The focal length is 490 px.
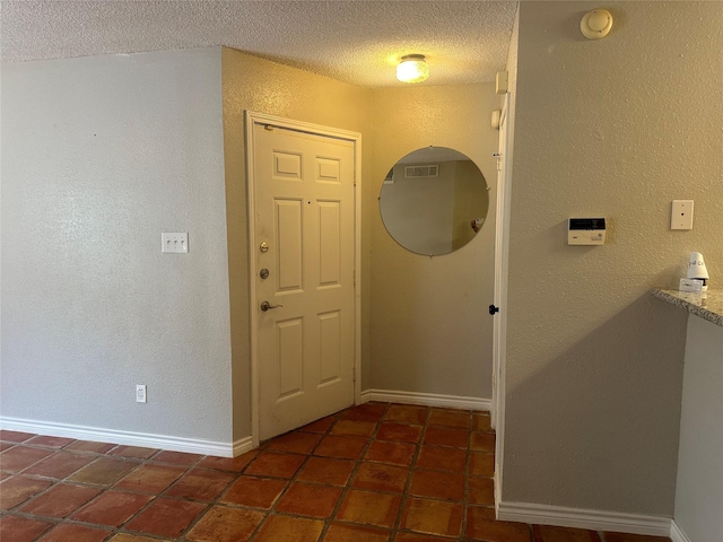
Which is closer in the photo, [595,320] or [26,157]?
[595,320]

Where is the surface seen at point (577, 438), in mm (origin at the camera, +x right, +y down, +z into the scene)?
(903, 700, 2035)

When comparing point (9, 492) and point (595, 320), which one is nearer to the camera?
point (595, 320)

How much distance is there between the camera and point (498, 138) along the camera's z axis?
305 cm

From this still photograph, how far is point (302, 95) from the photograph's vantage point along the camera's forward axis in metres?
2.84

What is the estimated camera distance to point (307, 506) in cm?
222

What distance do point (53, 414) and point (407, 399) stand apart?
222 centimetres

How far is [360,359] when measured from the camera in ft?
11.1

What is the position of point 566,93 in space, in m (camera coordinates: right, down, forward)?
(0.80, -0.69, 1.90)

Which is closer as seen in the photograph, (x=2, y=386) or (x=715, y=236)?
(x=715, y=236)

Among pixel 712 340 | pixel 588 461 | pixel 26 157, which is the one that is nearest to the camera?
pixel 712 340

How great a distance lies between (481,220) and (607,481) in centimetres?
166

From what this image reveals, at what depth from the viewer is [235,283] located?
261cm

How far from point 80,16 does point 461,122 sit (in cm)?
211

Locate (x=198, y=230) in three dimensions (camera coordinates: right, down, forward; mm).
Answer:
(-862, -212, 2576)

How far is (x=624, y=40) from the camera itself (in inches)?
72.6

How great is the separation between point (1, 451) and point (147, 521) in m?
1.26

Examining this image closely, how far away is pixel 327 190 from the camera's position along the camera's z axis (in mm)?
3031

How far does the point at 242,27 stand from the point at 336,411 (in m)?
2.32

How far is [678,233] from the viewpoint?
6.18 feet

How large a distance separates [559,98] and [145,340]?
2.39 metres

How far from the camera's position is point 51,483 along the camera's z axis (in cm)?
241

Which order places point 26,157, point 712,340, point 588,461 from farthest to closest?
point 26,157 > point 588,461 > point 712,340
